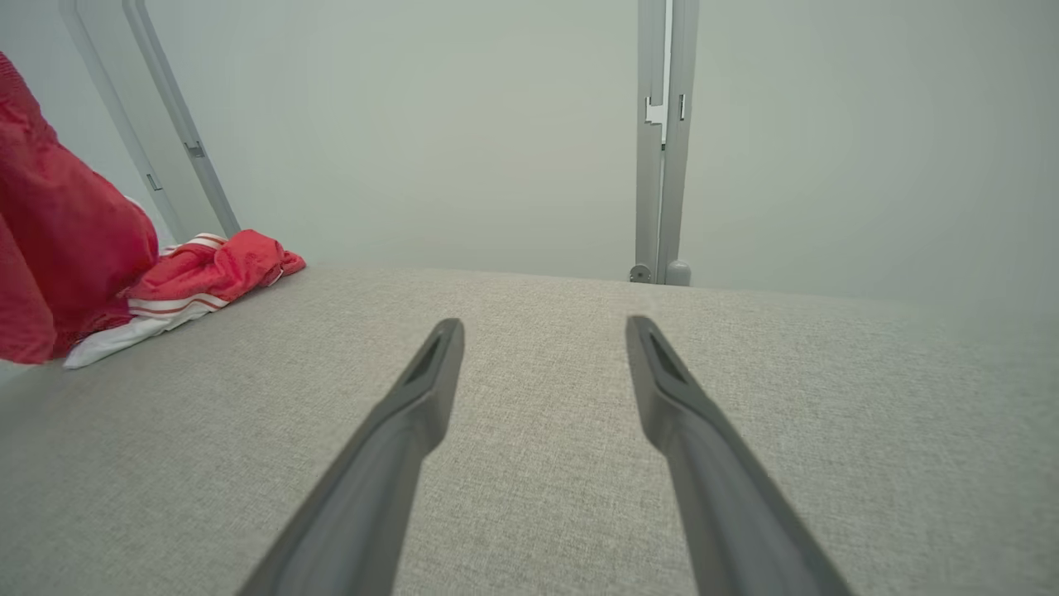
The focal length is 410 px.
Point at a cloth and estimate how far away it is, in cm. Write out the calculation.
Location: (211, 270)
Edges: (160, 259), (187, 321)
Size in the image = sqrt((187 - 160)**2 + (321 - 259)**2) = 68 px
Physical size ~ 7.2 cm
Depth = focal length * physical size / size in the image = 410 * 7.2 / 68 = 43.4 cm
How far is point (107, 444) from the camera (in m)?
0.267
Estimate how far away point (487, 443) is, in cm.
22.9
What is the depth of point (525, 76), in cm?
62.7
